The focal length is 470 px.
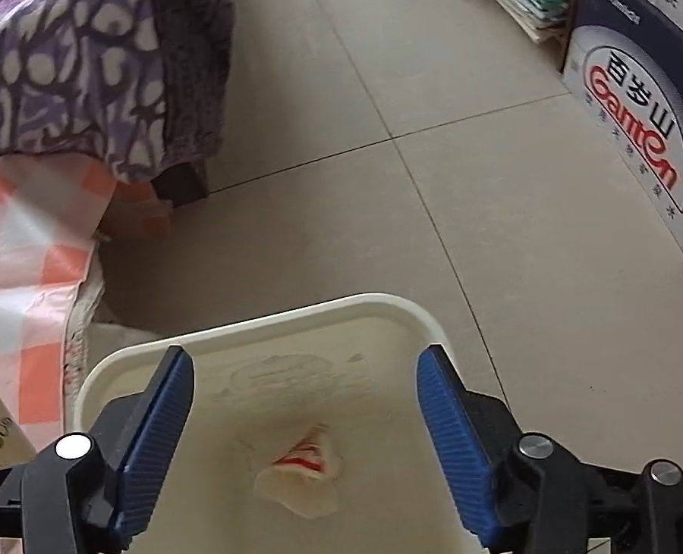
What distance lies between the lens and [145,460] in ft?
0.26

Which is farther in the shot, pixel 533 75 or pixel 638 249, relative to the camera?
pixel 533 75

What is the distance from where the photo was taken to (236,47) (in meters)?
0.82

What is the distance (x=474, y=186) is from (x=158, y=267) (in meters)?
0.44

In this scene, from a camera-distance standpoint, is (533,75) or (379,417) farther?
(533,75)

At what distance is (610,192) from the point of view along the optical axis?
22.85 inches

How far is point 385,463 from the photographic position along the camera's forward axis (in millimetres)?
418

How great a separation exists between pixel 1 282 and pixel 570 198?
0.66 metres

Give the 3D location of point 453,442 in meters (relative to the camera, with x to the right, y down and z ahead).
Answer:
(0.023, 0.034, 0.089)

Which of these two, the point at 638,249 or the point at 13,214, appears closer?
the point at 13,214

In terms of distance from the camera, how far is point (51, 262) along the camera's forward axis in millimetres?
333

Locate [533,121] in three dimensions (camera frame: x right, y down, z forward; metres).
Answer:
(0.300, -0.233, 0.650)

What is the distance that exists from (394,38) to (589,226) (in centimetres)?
48.6

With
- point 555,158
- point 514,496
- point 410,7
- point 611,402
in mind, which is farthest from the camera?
point 410,7

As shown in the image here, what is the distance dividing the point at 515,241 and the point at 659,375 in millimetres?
257

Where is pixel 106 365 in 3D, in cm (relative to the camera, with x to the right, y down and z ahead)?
(-14.4, 5.7, 26.0)

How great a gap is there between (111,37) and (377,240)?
39.1 cm

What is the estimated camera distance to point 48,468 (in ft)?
0.21

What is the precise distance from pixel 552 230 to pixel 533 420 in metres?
0.25

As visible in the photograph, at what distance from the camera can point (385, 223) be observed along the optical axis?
59.9 centimetres

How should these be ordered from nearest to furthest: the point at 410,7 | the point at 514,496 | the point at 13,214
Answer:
the point at 514,496
the point at 13,214
the point at 410,7

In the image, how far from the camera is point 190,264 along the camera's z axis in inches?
23.83

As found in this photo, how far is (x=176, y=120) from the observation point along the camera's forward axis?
1.512 ft
